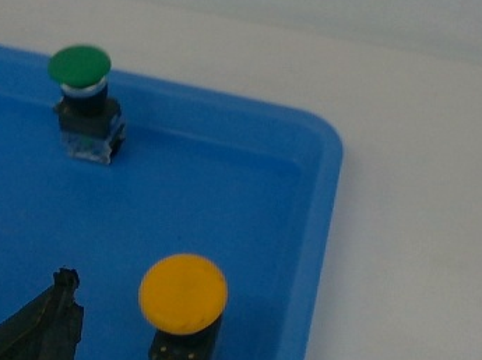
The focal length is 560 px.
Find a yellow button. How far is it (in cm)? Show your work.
Position in the image: (185, 288)
Opposite edges: (152, 324), (213, 264)
Size in pixels = sqrt((213 - 152)**2 + (324 - 264)**2) = 86 px
Actual size ~ 3.7 cm
Depth = focal length * actual size / size in pixels = 560 * 3.7 / 86 = 24.1 cm
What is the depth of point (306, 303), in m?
0.296
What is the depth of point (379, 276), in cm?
34.6
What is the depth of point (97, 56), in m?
0.345
